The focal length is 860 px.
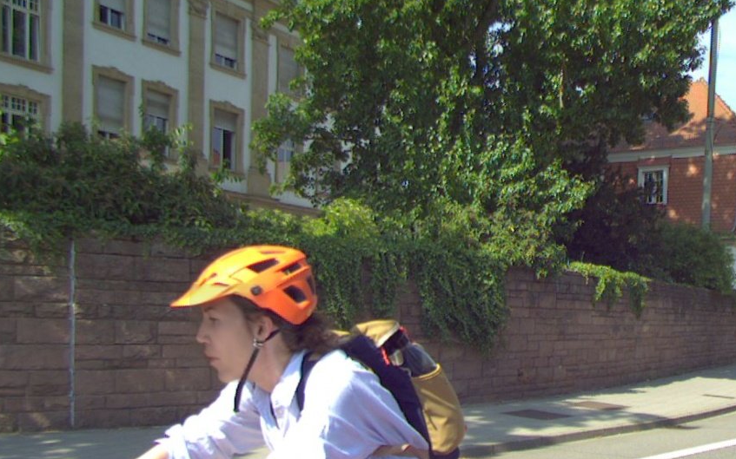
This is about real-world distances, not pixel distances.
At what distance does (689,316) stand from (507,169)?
7.61 m

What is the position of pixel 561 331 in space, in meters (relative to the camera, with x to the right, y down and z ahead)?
(3.79, 1.89, 16.31)

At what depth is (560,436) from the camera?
11.4 m

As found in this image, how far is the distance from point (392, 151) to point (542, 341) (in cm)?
606

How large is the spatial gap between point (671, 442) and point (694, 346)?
1341 cm

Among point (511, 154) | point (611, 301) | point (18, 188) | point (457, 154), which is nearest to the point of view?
point (18, 188)

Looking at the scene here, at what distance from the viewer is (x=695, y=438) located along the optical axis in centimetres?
1135

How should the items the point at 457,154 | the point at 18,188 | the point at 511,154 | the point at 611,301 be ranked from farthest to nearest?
the point at 457,154
the point at 511,154
the point at 611,301
the point at 18,188

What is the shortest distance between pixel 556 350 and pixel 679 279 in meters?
8.61

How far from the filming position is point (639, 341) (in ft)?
63.9

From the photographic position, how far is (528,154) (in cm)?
1883

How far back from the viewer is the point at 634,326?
19.1 meters

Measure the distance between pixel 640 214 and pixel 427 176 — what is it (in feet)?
24.9

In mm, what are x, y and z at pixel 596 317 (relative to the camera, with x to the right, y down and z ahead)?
(4760, 1725, 17391)

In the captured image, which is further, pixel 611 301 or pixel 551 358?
pixel 611 301

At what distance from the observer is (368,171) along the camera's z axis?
2534 cm

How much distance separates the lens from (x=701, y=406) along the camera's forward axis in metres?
14.9

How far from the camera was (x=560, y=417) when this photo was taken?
12745mm

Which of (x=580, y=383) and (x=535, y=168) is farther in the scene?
(x=535, y=168)

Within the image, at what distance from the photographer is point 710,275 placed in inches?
975

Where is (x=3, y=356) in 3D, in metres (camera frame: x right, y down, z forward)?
(-4.11, 1.42, 10.26)

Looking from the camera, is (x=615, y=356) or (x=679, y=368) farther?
(x=679, y=368)

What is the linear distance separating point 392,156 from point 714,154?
48.8 ft
